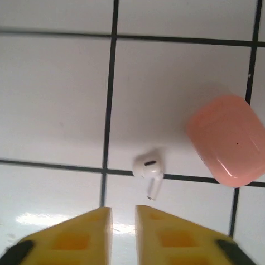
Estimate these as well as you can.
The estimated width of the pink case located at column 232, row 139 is 45 mm.
